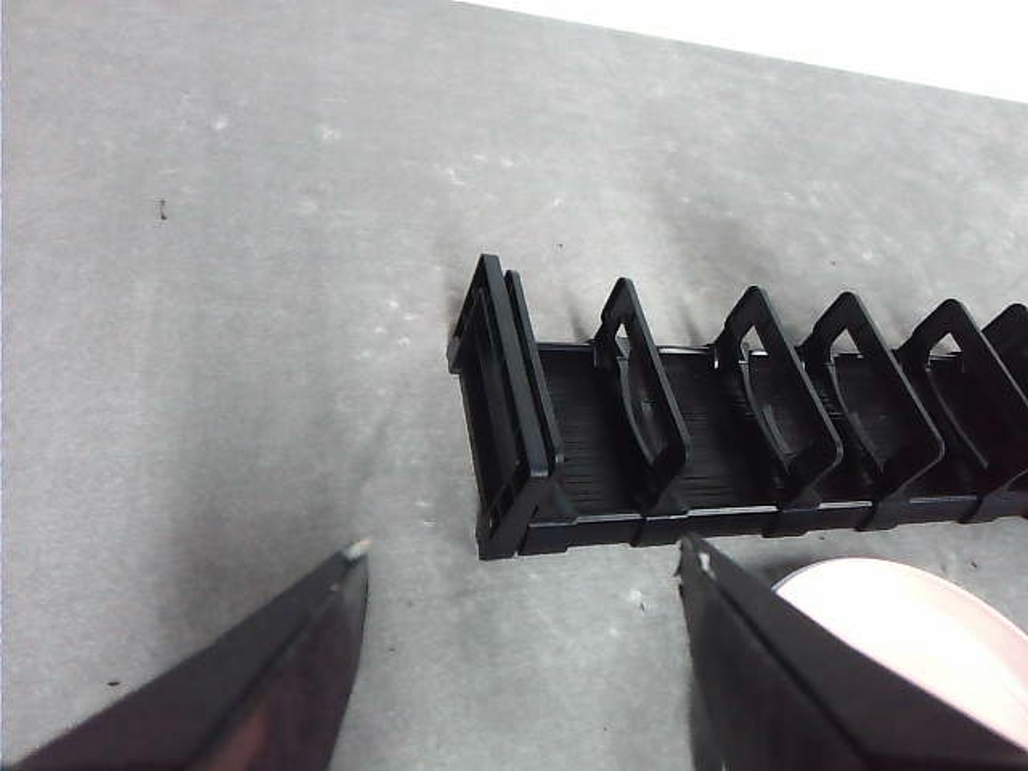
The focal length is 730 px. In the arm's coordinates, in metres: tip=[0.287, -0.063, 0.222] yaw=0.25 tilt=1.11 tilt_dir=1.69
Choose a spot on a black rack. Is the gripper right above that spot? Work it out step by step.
Black rack: pixel (615, 437)
Where the gripper would land: below the image
Error right in the image: about 0.096 m
Error up in the image: about 0.182 m
Image right, in the arm's axes = (cos(yaw), sin(yaw)) = (cos(0.25), sin(0.25)) = (0.969, 0.247)
Image up, in the arm's axes = (-sin(yaw), cos(yaw)) = (-0.247, 0.969)
Move = error right * image right + error up * image up = 0.096 * (0.969, 0.247) + 0.182 * (-0.247, 0.969) = (0.048, 0.200) m
New position = tip + move = (0.287, -0.063) + (0.048, 0.200) = (0.335, 0.137) m
Length of the move = sqrt(0.048^2 + 0.200^2) = 0.206 m
Lined up (within 0.02 m)? 0.206 >= 0.02, so no
